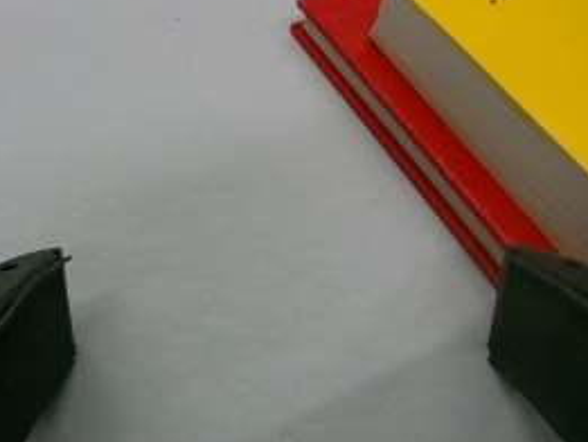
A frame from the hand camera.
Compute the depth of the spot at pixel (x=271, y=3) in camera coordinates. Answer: 15.7 centimeters
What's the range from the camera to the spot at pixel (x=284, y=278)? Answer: 10.6 centimeters
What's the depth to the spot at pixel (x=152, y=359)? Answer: 9.4 centimeters
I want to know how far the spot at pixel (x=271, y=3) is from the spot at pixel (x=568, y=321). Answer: 12.7 centimeters
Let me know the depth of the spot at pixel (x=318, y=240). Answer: 11.2 centimeters
